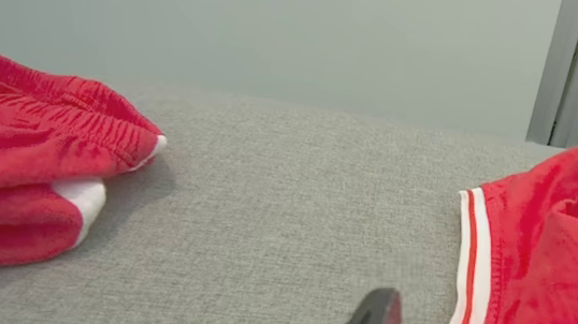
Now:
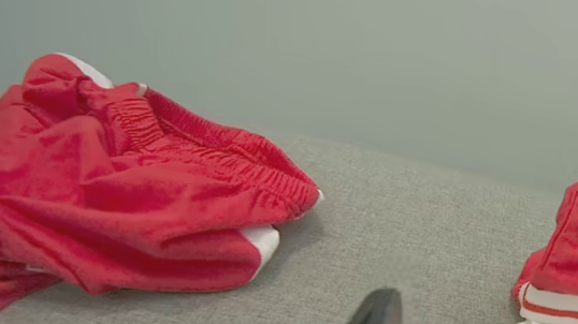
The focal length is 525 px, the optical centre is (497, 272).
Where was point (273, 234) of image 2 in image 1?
[97, 188]
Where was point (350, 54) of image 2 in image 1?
out of view
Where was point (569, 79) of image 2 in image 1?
[476, 10]
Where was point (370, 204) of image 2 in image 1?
[236, 151]
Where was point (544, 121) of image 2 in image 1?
[453, 59]
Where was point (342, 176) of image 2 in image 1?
[206, 123]
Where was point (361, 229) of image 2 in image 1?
[223, 178]
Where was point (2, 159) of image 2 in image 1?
out of view
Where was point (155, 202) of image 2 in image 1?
out of view
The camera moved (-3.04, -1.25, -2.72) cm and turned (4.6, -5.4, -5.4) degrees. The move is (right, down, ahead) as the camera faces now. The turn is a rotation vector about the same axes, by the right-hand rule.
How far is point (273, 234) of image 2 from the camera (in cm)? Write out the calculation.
Same point in image 1: (97, 188)
Lens distortion: too large to triangulate
Depth ≈ 25.0 cm
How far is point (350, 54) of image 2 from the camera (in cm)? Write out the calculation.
Same point in image 1: out of view, so can't triangulate
Depth ≈ 66.4 cm
